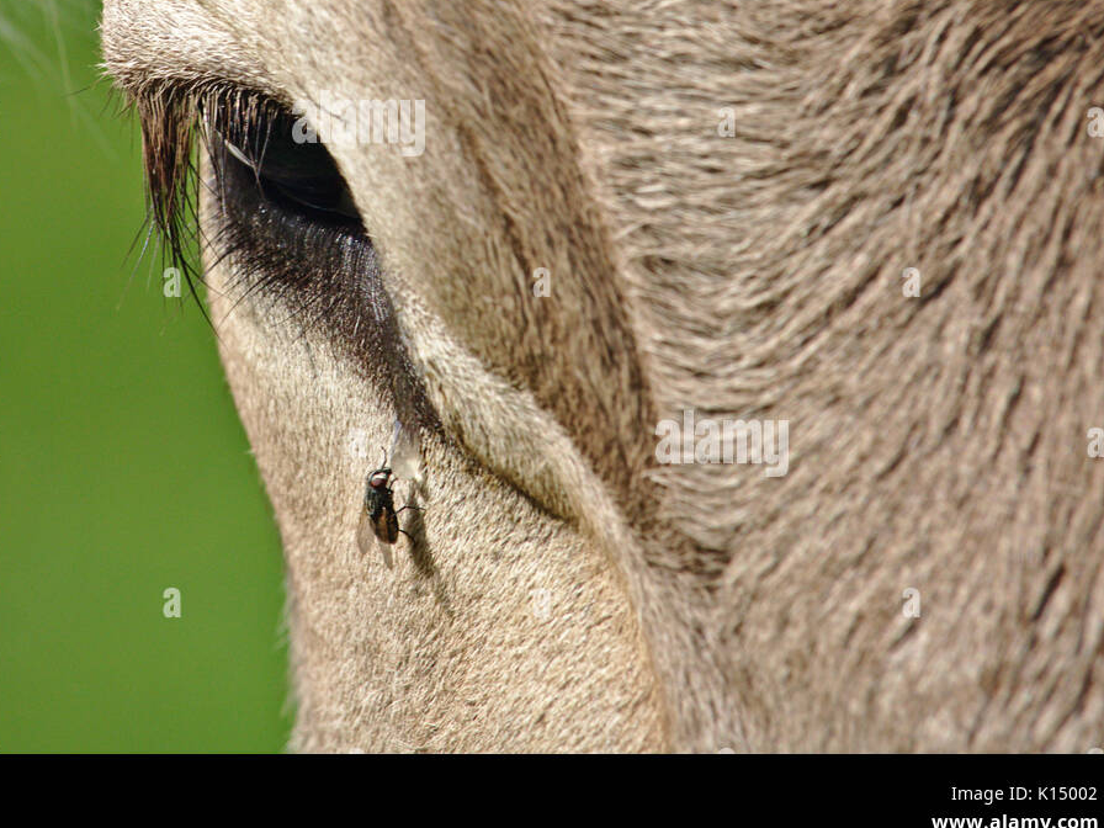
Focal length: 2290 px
Input: What's the minimum gripper opening that fits around the fly at (386, 497), in millimeters? Tell me briefly.
Output: My estimate is 5 mm.
